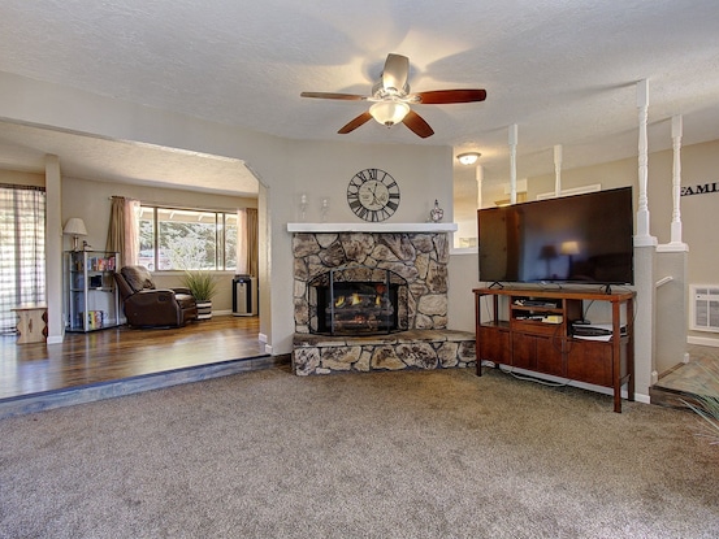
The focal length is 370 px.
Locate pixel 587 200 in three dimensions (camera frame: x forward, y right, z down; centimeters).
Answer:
(335, 200, -61)

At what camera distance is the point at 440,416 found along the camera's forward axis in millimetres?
2835

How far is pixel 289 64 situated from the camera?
2772 mm

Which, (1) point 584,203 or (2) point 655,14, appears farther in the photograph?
(1) point 584,203

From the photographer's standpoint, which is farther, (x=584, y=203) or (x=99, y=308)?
(x=99, y=308)

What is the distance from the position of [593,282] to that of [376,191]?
2.53 metres

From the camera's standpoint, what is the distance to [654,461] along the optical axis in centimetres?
220

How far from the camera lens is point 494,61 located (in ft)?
9.24

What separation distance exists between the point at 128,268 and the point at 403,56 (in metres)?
5.72

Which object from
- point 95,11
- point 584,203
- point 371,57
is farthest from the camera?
point 584,203

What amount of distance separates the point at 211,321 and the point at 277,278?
126 inches

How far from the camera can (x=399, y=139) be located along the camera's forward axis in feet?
14.8

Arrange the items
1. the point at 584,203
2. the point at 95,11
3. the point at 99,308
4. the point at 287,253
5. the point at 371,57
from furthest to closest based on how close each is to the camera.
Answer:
1. the point at 99,308
2. the point at 287,253
3. the point at 584,203
4. the point at 371,57
5. the point at 95,11

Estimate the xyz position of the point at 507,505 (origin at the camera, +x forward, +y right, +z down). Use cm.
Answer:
(179, 70, 112)

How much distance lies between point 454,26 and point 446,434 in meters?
2.64

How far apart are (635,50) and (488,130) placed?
1.65m

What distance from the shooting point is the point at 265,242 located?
451 centimetres

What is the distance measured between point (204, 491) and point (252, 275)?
6.05 meters

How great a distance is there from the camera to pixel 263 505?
70.2 inches

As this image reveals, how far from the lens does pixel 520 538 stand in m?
1.57

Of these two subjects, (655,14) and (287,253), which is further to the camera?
(287,253)

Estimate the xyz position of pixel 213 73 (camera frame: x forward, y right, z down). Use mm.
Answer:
(2886, -1137, -1529)

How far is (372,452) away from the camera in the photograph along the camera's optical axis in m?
2.29
